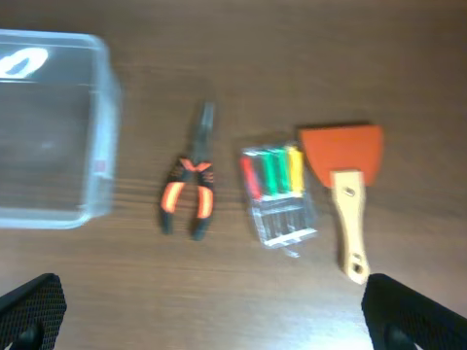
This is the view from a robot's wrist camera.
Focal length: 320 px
Operator: Looking at the fingertips, which is closer: the black-and-orange long-nose pliers or the container at [11, 91]?
Robot: black-and-orange long-nose pliers
